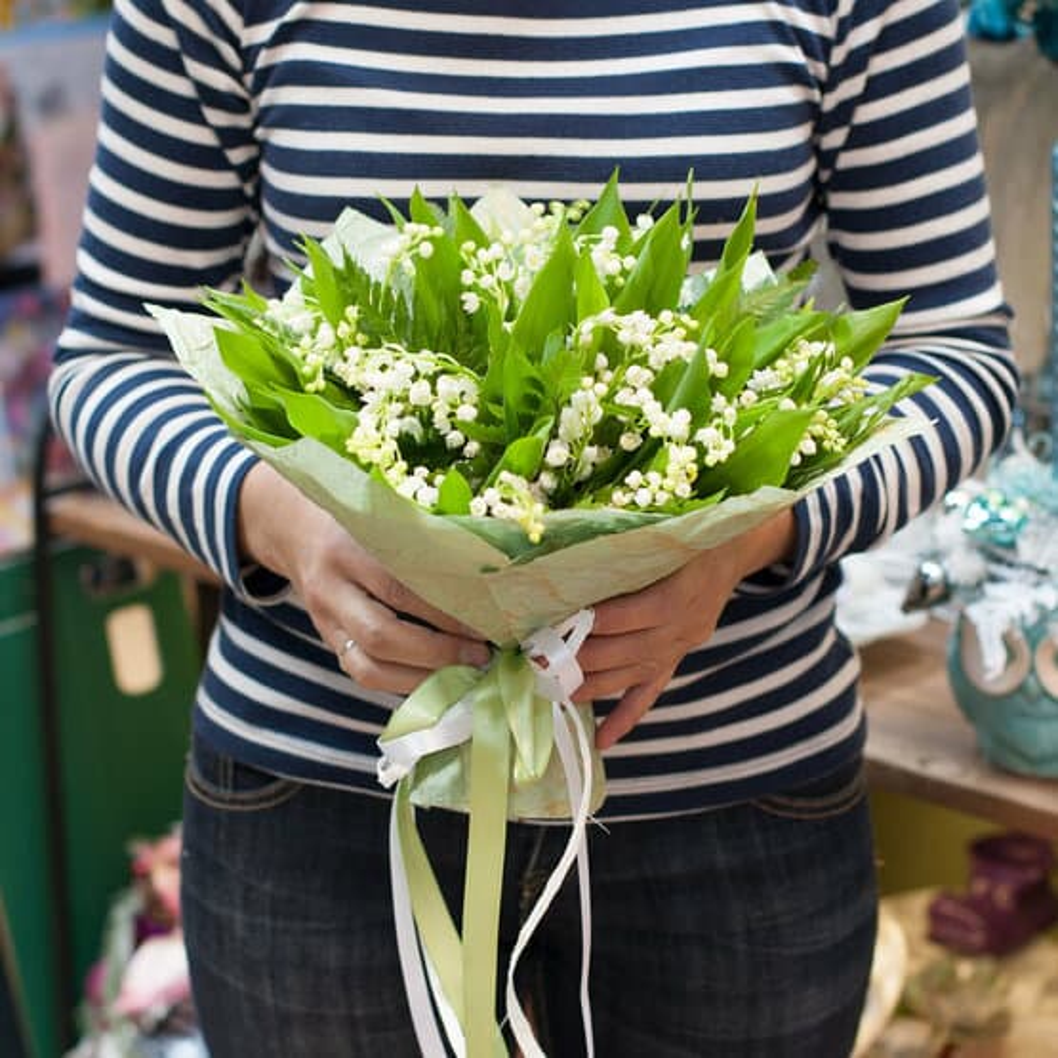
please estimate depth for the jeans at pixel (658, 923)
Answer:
About 4.7 ft.
